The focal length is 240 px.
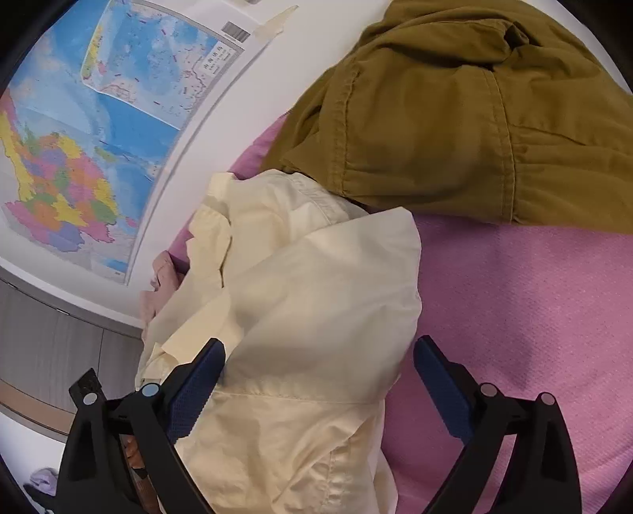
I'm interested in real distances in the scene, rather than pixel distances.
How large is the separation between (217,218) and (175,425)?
0.822 feet

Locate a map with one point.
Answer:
(91,130)

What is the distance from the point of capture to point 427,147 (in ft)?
0.369

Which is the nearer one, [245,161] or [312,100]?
[312,100]

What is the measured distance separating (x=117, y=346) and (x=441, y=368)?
1.740m

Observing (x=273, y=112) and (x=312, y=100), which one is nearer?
(x=312, y=100)

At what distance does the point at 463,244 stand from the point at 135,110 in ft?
1.246

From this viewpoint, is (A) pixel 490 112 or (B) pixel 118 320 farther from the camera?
(B) pixel 118 320

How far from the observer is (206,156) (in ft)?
0.949

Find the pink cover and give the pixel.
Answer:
(534,316)

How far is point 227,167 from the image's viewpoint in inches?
12.34

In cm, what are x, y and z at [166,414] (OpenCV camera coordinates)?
(-4.8, 4.7, 5.9)

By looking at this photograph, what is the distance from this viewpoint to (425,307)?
0.431ft

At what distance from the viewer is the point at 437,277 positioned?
12.9 centimetres

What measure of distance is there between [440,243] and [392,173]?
5.1 centimetres

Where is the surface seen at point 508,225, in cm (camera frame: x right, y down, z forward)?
(10.7, -2.5, 10.1)

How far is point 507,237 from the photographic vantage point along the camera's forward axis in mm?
101

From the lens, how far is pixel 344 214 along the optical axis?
147 millimetres

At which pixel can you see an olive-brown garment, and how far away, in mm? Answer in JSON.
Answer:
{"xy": [455, 118], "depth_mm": 97}

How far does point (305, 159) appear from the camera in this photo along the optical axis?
0.175 meters
